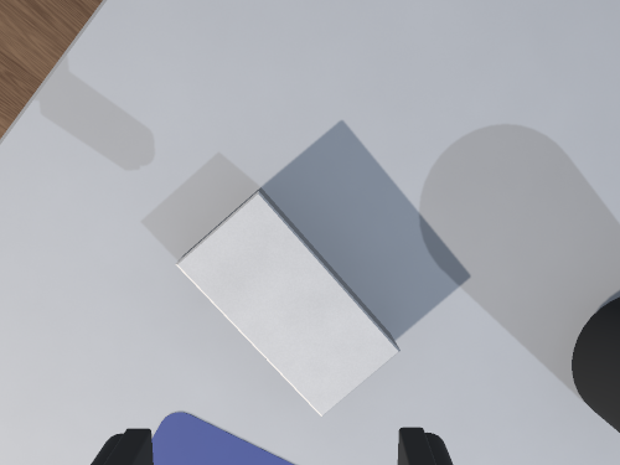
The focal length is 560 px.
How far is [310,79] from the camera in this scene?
243mm

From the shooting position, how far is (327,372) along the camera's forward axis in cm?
23.6

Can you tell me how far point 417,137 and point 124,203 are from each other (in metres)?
0.13

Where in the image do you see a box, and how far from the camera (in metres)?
(289, 303), 0.231 metres

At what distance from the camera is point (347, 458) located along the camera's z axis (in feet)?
0.88

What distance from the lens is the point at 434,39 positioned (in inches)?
9.56

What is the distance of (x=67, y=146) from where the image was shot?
243 millimetres

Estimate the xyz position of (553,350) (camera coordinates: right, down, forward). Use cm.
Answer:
(11.8, 5.7, 26.6)

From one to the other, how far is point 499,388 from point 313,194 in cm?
13.0

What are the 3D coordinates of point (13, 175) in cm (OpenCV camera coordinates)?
(-12.4, -2.4, 24.3)

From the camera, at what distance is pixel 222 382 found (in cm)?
26.1

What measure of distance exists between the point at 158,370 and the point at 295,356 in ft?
0.23

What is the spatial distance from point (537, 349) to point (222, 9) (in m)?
0.21

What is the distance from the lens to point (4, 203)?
0.803 feet

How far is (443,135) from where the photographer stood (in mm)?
249
